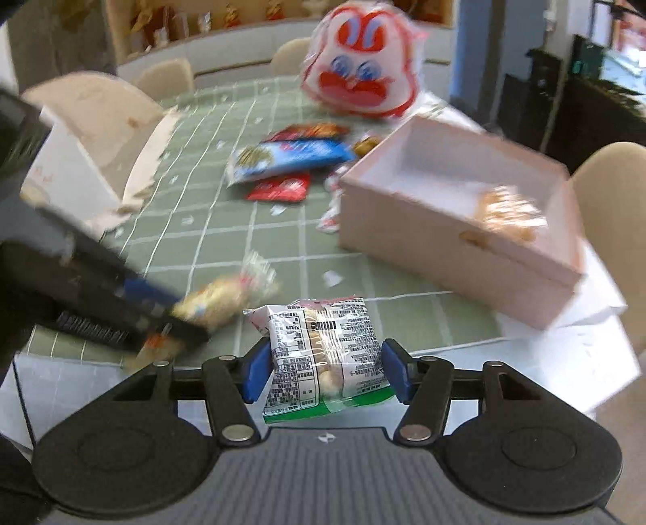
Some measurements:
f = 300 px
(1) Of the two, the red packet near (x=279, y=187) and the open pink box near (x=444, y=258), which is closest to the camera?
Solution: open pink box
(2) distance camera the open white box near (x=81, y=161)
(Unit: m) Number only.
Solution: 0.275
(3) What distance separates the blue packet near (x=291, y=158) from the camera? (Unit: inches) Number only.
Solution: 12.8
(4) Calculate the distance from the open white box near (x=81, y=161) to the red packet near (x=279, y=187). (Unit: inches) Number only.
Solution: 10.8
